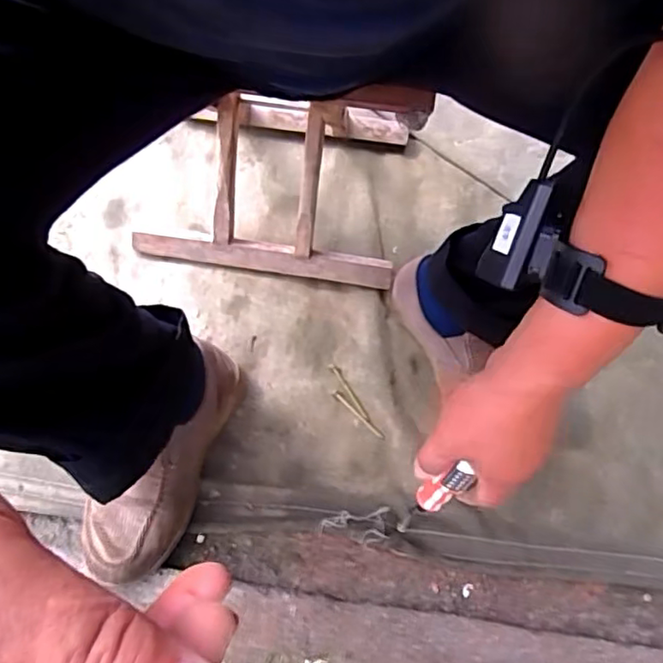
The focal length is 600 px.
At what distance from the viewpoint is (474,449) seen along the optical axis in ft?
1.32

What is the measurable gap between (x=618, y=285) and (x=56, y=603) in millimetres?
312

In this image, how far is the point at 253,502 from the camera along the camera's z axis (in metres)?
0.62

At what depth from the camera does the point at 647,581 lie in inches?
23.21

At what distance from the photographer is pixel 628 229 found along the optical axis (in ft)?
1.01

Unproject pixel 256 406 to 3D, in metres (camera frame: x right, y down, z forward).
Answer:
(-0.084, 0.084, 0.674)

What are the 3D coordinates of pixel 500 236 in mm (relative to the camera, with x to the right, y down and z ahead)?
(108, -61, 387)

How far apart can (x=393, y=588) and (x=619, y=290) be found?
370 millimetres

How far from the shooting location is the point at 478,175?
82.2 centimetres

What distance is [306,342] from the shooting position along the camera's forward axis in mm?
713

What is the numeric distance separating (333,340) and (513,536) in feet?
0.95

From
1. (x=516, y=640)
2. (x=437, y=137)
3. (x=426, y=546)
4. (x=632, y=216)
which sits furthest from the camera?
(x=437, y=137)

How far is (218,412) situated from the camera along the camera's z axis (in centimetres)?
63.2

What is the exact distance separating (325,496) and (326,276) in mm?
259

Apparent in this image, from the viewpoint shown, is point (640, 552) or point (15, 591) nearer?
point (15, 591)

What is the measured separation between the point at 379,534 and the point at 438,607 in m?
0.08

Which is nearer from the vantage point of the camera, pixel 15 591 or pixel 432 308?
pixel 15 591

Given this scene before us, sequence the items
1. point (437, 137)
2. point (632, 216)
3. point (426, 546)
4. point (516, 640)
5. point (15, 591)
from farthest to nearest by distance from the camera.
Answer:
point (437, 137) → point (426, 546) → point (516, 640) → point (632, 216) → point (15, 591)

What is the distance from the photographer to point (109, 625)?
12.3cm

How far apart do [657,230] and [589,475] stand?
1.408 ft

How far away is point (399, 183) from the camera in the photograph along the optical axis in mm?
801

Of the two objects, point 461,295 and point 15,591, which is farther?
point 461,295

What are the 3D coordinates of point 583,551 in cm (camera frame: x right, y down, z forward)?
(24.8, 21.6, 59.5)
